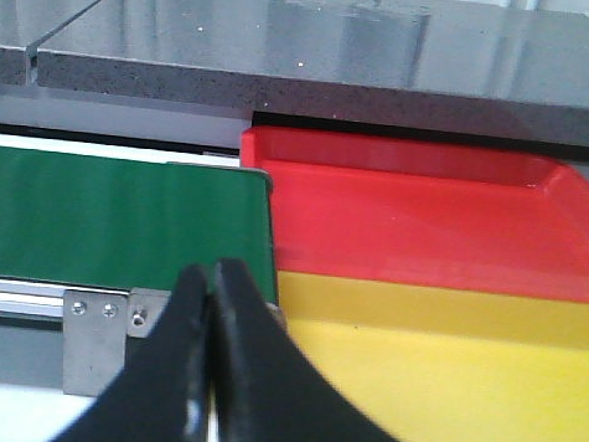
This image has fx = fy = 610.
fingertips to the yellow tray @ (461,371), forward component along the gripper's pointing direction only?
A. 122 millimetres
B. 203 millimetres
B
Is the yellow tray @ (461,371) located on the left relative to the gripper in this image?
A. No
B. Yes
A
